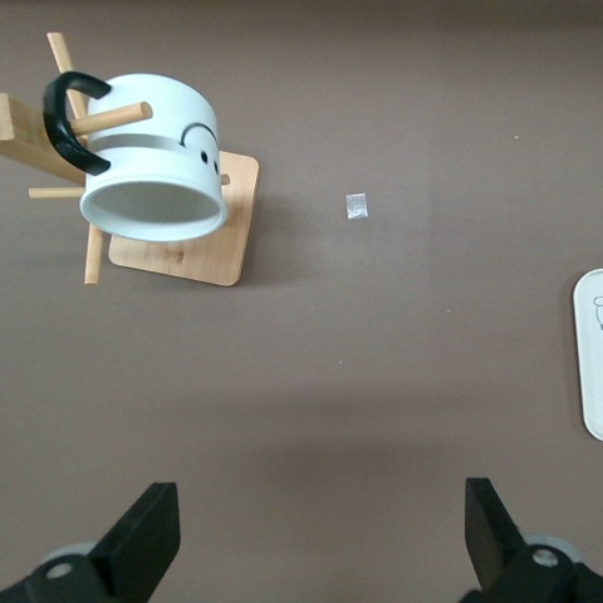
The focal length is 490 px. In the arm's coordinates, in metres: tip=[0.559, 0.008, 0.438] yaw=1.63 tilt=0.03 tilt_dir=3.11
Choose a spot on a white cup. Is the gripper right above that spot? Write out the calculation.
White cup: pixel (152, 170)
Where the gripper would land: (347, 337)
Error right in the image ≈ -0.112 m
Error up in the image ≈ 0.141 m
Image right, in the arm's axes = (cos(yaw), sin(yaw)) = (cos(1.63), sin(1.63)) = (-0.059, 0.998)
Image up, in the arm's axes = (-sin(yaw), cos(yaw)) = (-0.998, -0.059)
Move = error right · image right + error up · image up = -0.112 · (-0.059, 0.998) + 0.141 · (-0.998, -0.059) = (-0.134, -0.120) m
Goal = tip + move = (0.559, 0.008) + (-0.134, -0.120) = (0.425, -0.112) m
Distance to move = √((-0.134)² + (-0.120)²) = 0.180 m
Lined up (within 0.02 m)? 0.180 ≥ 0.02, so no
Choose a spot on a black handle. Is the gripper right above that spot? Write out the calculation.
Black handle: pixel (65, 143)
Where the gripper would land: (347, 337)
Error right in the image ≈ -0.155 m
Error up in the image ≈ 0.153 m
Image right, in the arm's axes = (cos(yaw), sin(yaw)) = (cos(1.63), sin(1.63)) = (-0.059, 0.998)
Image up, in the arm's axes = (-sin(yaw), cos(yaw)) = (-0.998, -0.059)
Move = error right · image right + error up · image up = -0.155 · (-0.059, 0.998) + 0.153 · (-0.998, -0.059) = (-0.144, -0.164) m
Goal = tip + move = (0.559, 0.008) + (-0.144, -0.164) = (0.415, -0.156) m
Distance to move = √((-0.144)² + (-0.164)²) = 0.218 m
Lined up (within 0.02 m)? 0.218 ≥ 0.02, so no
